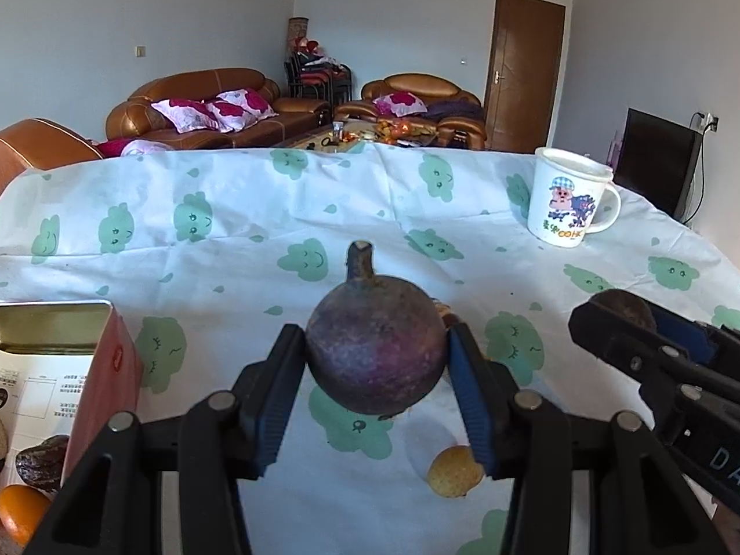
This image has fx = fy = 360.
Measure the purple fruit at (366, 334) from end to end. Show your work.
True span ≈ 4.4 cm
Endpoints: (325, 297), (429, 391)
Span in pixels = √((429 − 325)² + (391 − 297)²) = 140 px
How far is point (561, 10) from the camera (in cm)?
323.2
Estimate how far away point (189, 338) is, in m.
0.20
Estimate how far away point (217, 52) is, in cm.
289.9
